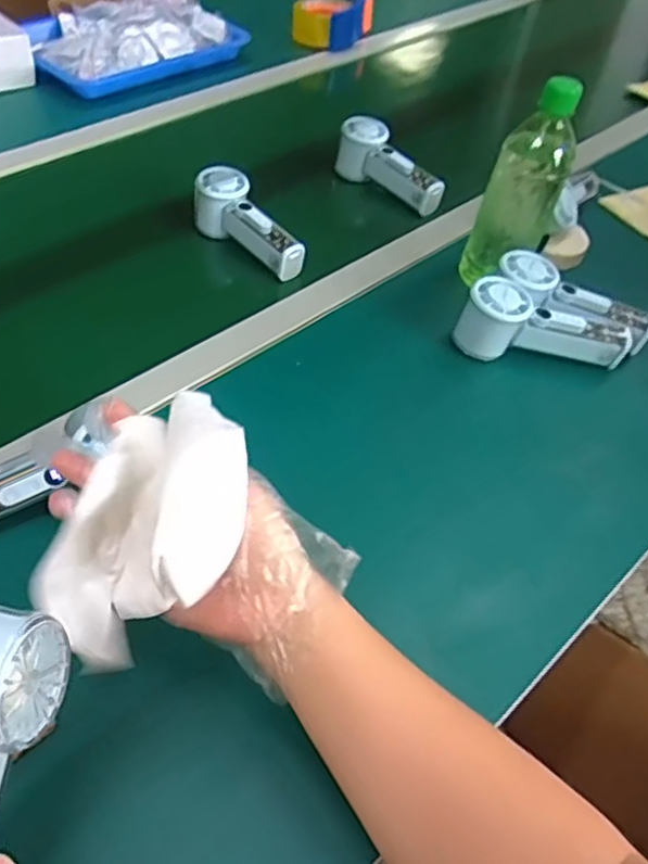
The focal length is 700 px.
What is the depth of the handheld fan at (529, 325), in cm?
65.8
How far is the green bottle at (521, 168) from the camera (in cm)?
67.6
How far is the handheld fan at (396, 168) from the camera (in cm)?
85.2
